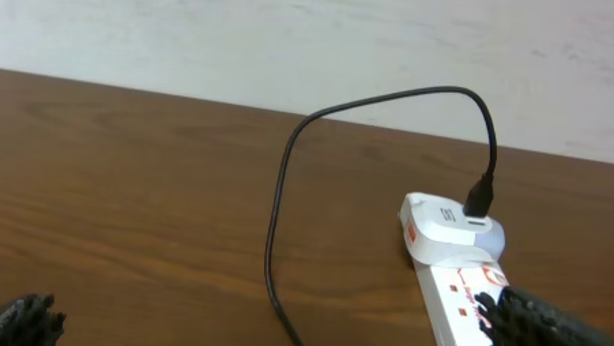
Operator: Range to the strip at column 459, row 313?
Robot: approximately 30.7 cm
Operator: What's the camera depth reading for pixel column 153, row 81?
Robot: approximately 59.8 cm
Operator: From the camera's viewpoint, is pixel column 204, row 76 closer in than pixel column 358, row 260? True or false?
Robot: false
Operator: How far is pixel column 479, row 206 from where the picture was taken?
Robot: approximately 34.9 cm
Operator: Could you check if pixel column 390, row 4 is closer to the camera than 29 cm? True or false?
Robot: false
